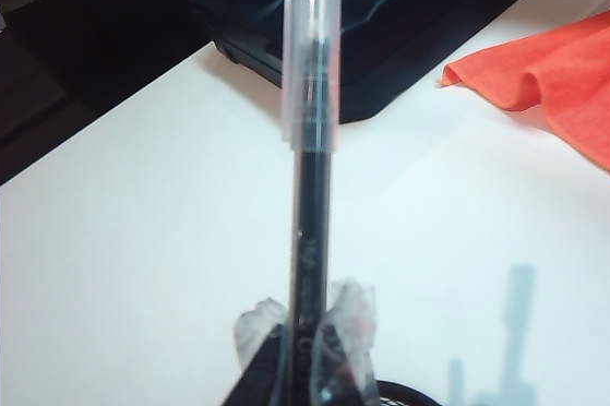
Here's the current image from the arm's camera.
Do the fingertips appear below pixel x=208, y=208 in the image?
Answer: Yes.
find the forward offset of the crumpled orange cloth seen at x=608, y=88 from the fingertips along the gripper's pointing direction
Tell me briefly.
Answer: Looks like 26.7 cm.
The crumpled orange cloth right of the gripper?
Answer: Yes
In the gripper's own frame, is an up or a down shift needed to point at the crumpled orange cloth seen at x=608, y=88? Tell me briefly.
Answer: Go down.
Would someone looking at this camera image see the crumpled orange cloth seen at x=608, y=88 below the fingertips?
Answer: No.
